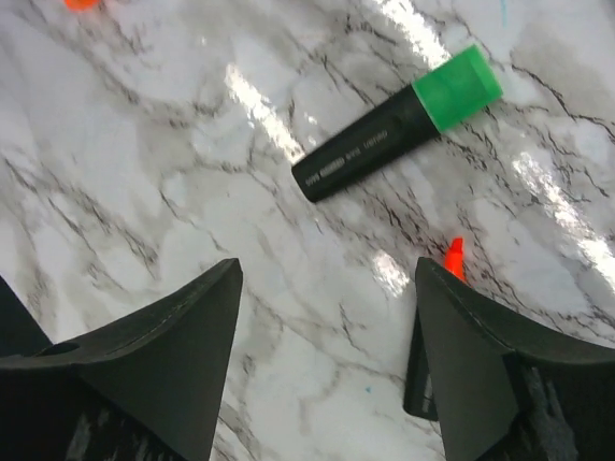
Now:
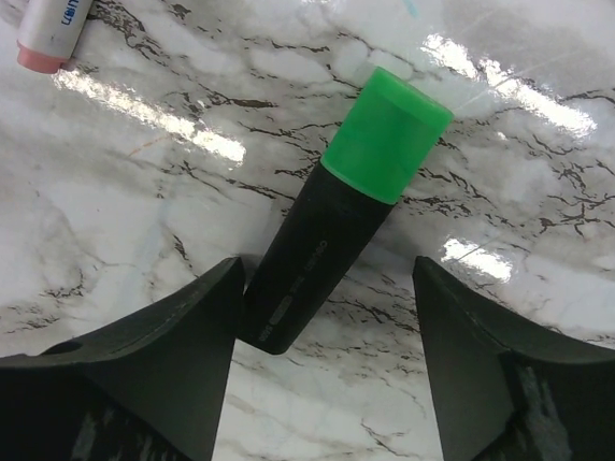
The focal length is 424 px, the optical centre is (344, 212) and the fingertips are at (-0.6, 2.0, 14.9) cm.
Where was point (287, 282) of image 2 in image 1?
[347, 149]
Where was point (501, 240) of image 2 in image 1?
[499, 198]
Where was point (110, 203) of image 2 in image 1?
[267, 64]
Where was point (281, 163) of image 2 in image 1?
[382, 82]
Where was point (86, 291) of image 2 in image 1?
[217, 115]
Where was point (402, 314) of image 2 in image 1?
[409, 224]
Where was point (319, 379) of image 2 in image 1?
[329, 251]
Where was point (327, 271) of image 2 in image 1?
[375, 159]
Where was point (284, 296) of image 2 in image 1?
[339, 157]
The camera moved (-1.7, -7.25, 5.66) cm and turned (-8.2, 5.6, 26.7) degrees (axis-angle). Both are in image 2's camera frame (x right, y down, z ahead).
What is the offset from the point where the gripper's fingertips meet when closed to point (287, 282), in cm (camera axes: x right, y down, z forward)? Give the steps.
Same point in image 1: (347, 149)
Lens distortion: small
Corrected for the turn = (347, 149) rotated by (8.2, -5.6, -26.7) degrees = (262, 102)
Disparity in y = 102 − 282 = -180 px
Pixels from centre = 102 − 212 = -110 px
Depth = (focal length × move down − pixels from centre × move ahead) / disparity = (424 × (-7.25) − (-110) × 5.66) / (-180) = (-3074 − (-622.6)) / (-180) = -2451.4 / (-180) = 13.6 cm
Right of the camera = (x − centre x) × depth / focal length = (287 − 344) × 13.6 / 424 = -1.8 cm
Down from the camera = (y − centre y) × depth / focal length = (282 − 212) × 13.6 / 424 = 2.2 cm
From the fingertips = (right, down, depth) − fingertips = (-1.8, 2.2, 13.6) − (-0.6, 2.0, 14.9) = (-1.2, 0.2, -1.3) cm
If I closed now, would that point be between the fingertips? yes
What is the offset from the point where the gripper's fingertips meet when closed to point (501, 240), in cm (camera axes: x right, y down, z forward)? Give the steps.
Same point in image 1: (499, 198)
Lens distortion: small
Corrected for the turn = (499, 198) rotated by (8.2, -5.6, -26.7) degrees = (422, 81)
Disparity in y = 81 − 240 = -159 px
Pixels from centre = 81 − 212 = -131 px
Depth = (focal length × move down − pixels from centre × move ahead) / disparity = (424 × (-7.25) − (-131) × 5.66) / (-159) = (-3074 − (-741.46)) / (-159) = -2332.54 / (-159) = 14.7 cm
Right of the camera = (x − centre x) × depth / focal length = (501 − 344) × 14.7 / 424 = 5.4 cm
Down from the camera = (y − centre y) × depth / focal length = (240 − 212) × 14.7 / 424 = 1.0 cm
From the fingertips = (right, down, depth) − fingertips = (5.4, 1.0, 14.7) − (-0.6, 2.0, 14.9) = (6.0, -1.0, -0.2) cm
If I closed now, would that point be between the fingertips? no
